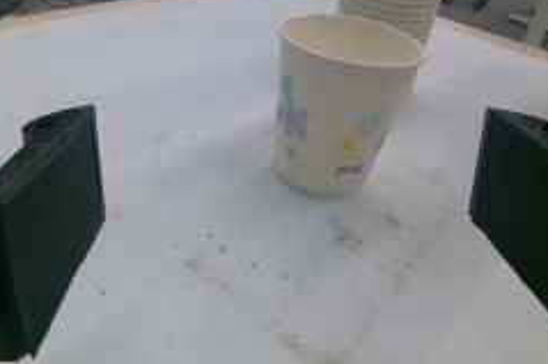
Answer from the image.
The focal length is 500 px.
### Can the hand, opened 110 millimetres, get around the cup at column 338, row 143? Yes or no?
yes

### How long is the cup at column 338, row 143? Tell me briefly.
Around 99 millimetres long.

